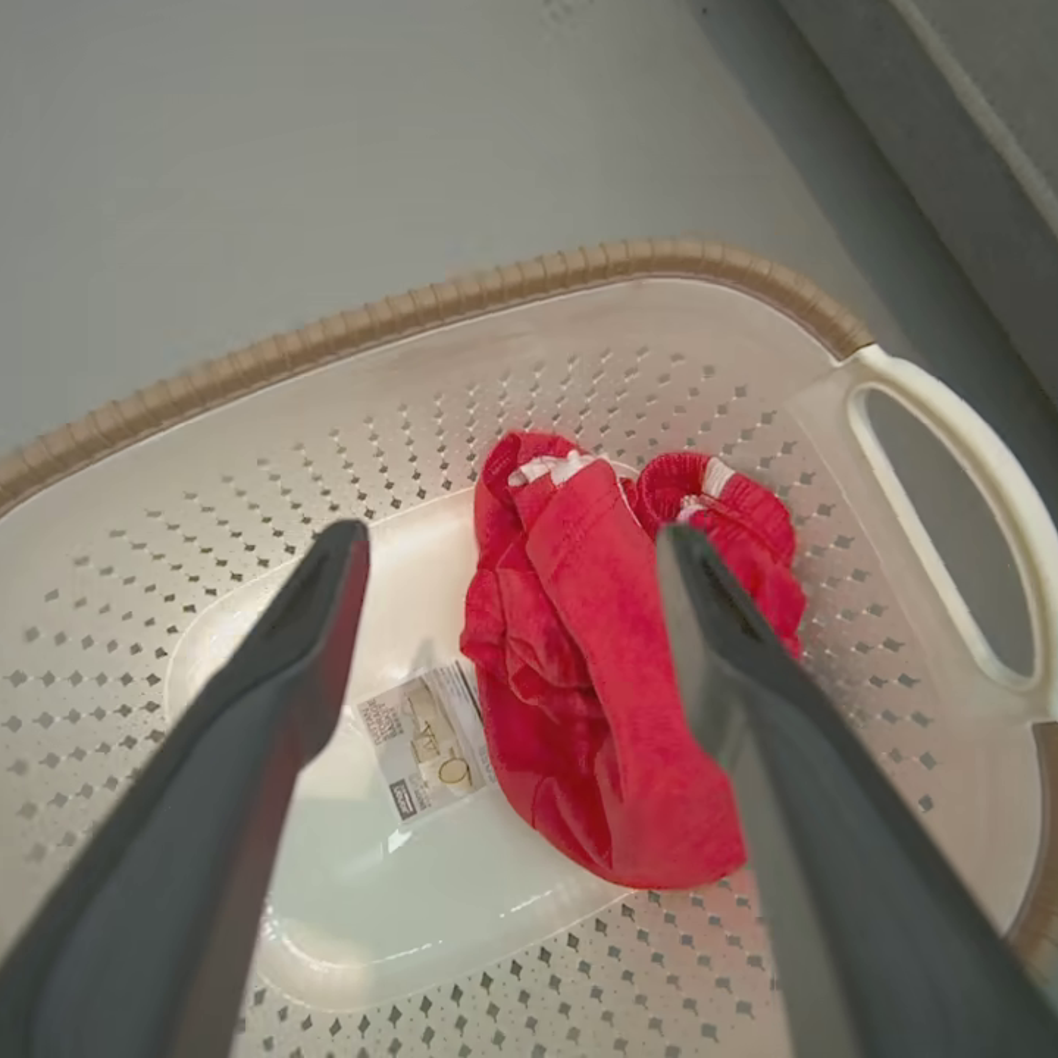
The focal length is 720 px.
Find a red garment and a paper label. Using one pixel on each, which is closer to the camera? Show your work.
Red garment: pixel (581, 661), depth: about 28.3 cm
Paper label: pixel (426, 750), depth: about 32.4 cm
Comparison: 28.3 < 32.4
Answer: red garment
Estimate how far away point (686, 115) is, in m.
0.407
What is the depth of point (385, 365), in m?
0.215
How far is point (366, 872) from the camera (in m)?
0.314
